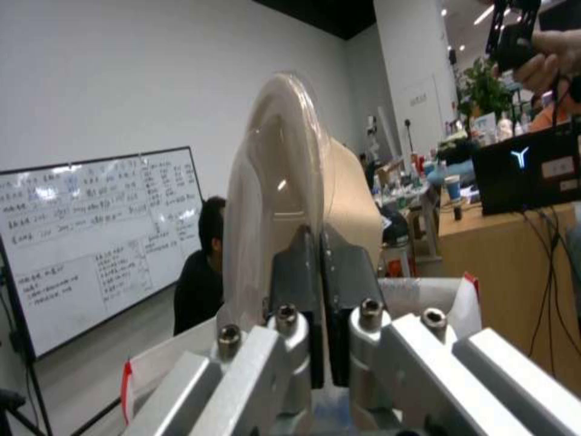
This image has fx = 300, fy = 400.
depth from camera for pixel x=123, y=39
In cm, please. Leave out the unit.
249.3
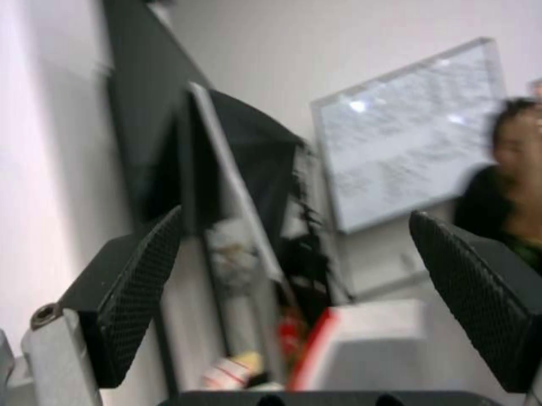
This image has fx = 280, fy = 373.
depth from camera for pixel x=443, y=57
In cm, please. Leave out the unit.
222.3
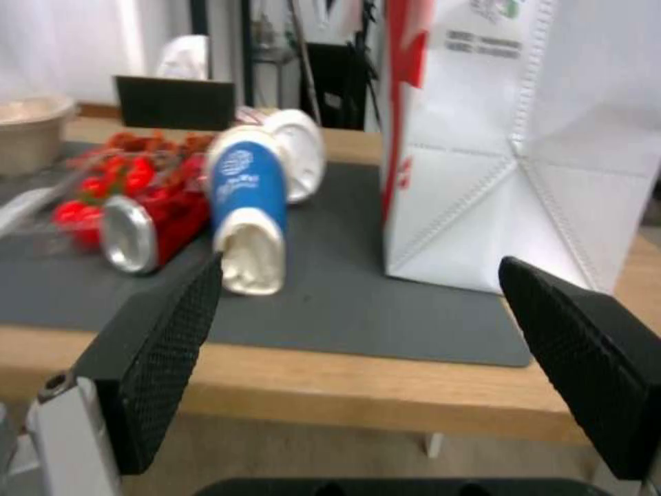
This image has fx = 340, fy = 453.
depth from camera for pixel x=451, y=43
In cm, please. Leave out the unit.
24.8
